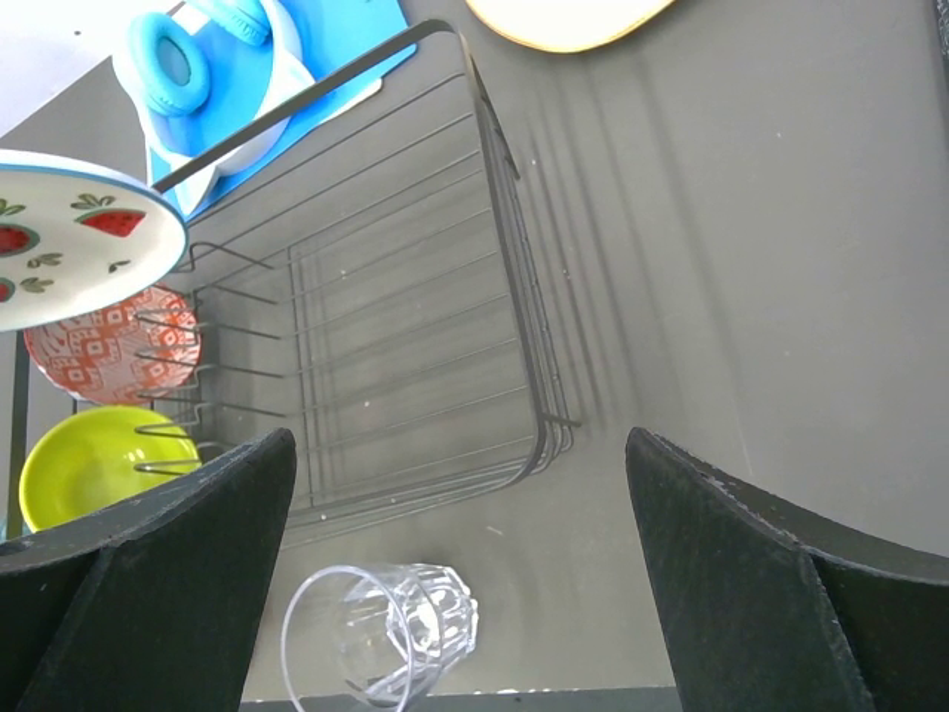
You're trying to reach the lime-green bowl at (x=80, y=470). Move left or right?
Left

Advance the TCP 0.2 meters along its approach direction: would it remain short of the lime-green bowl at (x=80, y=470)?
Nope

